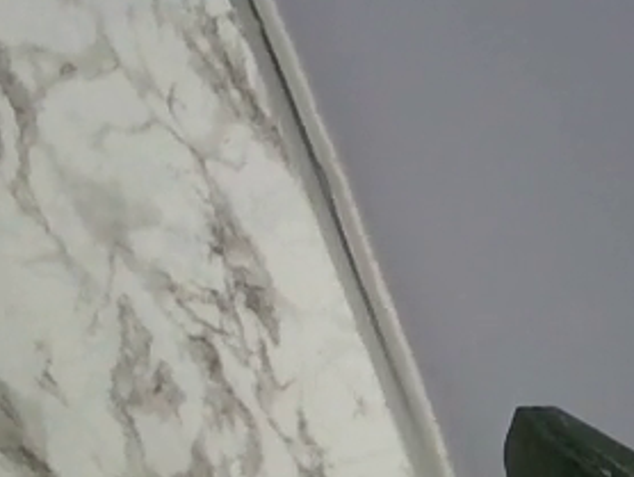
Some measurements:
Q: Which one is less deep in the scene, the point at 201,42 or the point at 204,336?
A: the point at 204,336
Q: Find the distance between the point at 76,197 and the camera. Measure in centimeters. No need to be exact. Don't use digits.
A: forty-nine centimetres
Q: Please report the distance between the lens and the point at 372,128. Measure in centimeters. No need to be exact. Don't use digits.
A: sixty-three centimetres
Q: distance from camera to the point at 188,238? Measure in centimeters. No need to be exact. Don't use digits.
A: fifty-three centimetres
